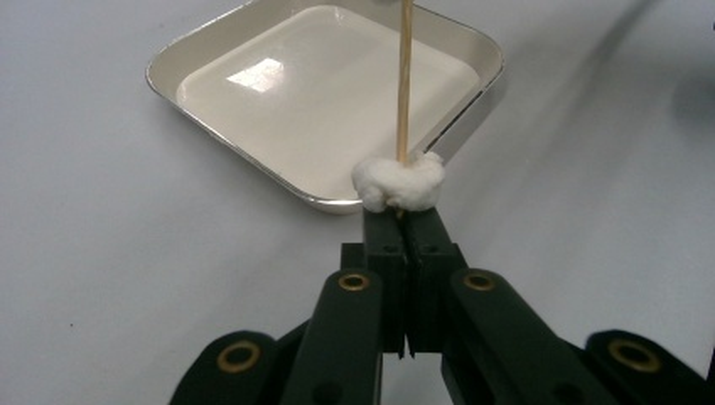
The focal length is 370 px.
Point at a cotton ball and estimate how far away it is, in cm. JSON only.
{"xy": [393, 184], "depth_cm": 8.2}
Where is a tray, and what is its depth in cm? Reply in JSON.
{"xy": [279, 76], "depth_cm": 21.0}
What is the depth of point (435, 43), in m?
0.227
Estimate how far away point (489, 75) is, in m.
0.203
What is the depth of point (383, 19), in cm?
24.0
